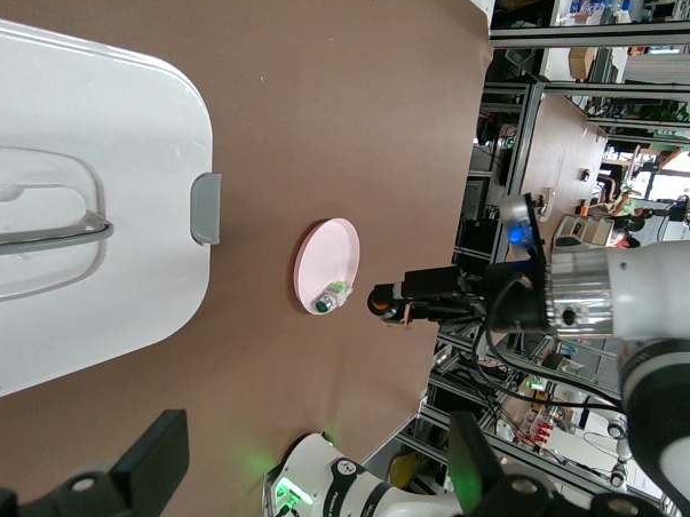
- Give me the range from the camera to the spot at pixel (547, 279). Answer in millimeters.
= 392
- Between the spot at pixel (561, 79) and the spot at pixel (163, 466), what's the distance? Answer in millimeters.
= 2197
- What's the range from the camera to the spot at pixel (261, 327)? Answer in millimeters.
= 732
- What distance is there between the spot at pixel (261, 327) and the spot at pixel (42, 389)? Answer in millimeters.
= 323
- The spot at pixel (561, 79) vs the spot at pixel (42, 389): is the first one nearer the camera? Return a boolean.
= False
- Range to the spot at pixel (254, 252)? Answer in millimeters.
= 678
